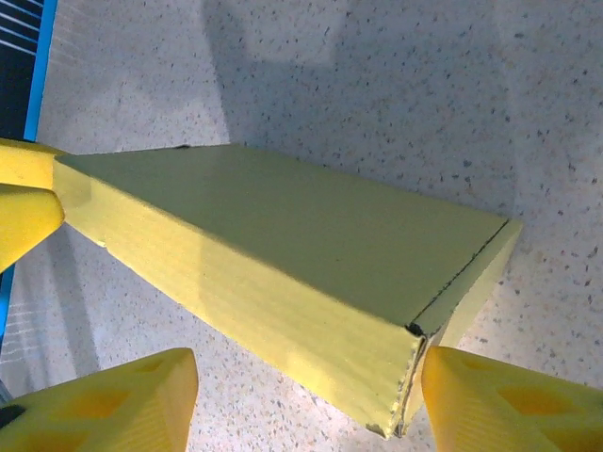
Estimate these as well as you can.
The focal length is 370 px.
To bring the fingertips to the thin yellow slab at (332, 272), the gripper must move 7 mm right, 16 mm up and 19 mm forward.
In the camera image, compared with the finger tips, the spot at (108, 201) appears higher.
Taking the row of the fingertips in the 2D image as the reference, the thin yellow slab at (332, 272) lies above it.
